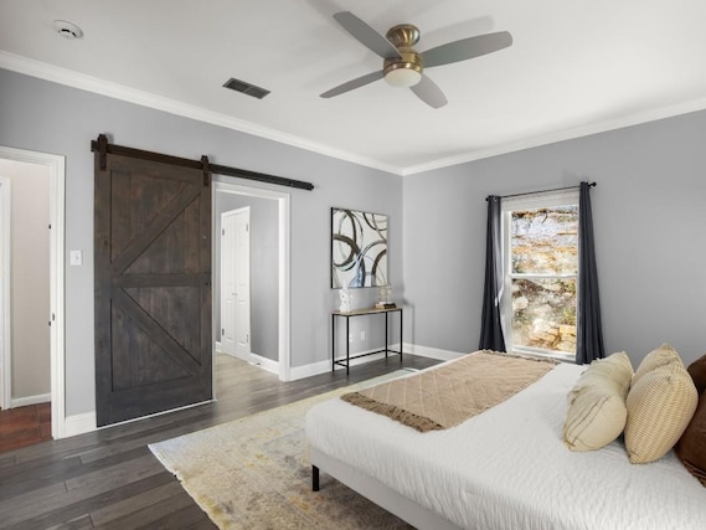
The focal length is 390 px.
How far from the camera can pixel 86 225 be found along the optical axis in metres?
3.12

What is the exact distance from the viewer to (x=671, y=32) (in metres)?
2.42

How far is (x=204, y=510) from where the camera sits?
2.08 metres

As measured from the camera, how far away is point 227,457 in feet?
8.65

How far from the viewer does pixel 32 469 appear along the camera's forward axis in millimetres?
2546

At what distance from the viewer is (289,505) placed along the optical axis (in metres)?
2.11

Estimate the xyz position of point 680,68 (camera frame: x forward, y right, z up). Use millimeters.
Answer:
(2853, 2418, 1447)

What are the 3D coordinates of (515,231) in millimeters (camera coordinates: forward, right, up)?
(4714, 1971, 406)

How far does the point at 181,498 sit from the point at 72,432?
1.46 m

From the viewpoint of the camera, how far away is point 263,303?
5123 millimetres

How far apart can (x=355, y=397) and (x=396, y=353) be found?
3.49 m

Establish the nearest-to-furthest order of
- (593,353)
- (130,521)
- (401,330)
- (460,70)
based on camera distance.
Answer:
1. (130,521)
2. (460,70)
3. (593,353)
4. (401,330)

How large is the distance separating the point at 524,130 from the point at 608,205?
3.78 ft

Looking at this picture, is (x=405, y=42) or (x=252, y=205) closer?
(x=405, y=42)

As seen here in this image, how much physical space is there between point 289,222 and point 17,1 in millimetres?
2712

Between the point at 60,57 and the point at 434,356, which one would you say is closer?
the point at 60,57

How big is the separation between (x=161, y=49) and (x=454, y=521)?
10.5 ft

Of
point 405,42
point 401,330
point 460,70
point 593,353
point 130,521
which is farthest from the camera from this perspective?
point 401,330

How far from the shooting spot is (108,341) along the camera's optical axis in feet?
10.5

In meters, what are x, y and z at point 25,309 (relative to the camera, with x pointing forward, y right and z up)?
(3.86, -3.19, -0.43)

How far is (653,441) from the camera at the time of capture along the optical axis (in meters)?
1.44

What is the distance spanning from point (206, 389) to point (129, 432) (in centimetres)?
75

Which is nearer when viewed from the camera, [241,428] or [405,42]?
[405,42]
